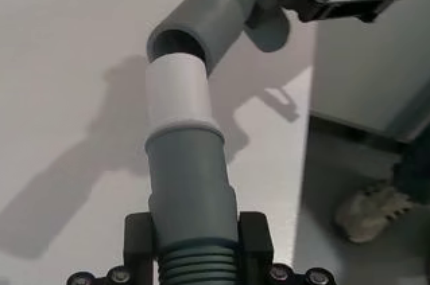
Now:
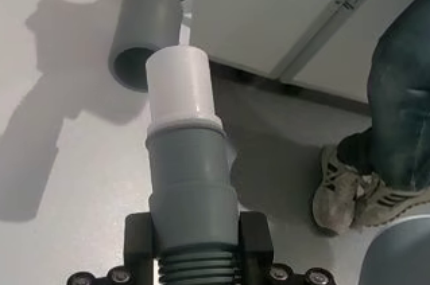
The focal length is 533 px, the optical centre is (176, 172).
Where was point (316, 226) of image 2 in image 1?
out of view
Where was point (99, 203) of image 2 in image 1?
hidden
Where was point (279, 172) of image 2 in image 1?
[394, 235]
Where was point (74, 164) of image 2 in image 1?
hidden
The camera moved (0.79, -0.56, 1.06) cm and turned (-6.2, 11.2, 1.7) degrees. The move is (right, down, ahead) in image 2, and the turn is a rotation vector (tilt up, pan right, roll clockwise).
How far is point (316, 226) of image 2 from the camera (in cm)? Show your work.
Same point in image 1: out of view, so can't triangulate
Depth by eye ~ 146.8 cm
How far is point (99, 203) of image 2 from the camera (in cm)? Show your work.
Same point in image 1: hidden, so can't triangulate
Depth by eye ~ 29.1 cm
